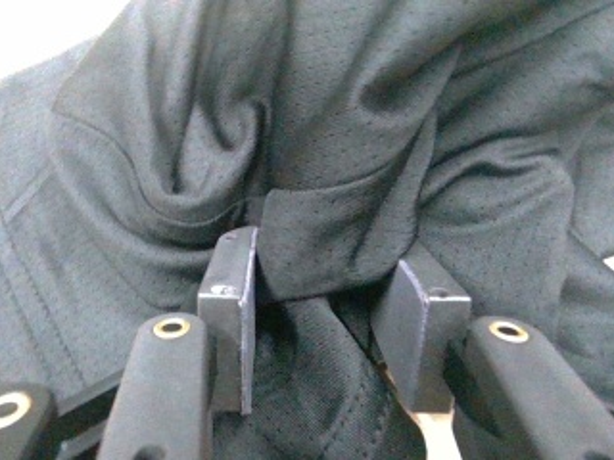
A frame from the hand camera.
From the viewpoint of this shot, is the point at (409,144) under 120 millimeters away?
yes

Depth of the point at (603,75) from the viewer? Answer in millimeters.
roughly 84 millimeters

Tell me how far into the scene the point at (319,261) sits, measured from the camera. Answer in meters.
roughly 0.087 meters

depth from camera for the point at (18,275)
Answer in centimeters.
roughly 9.8 centimeters

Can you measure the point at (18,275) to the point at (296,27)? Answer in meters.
roughly 0.088 meters

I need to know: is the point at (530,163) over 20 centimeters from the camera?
no

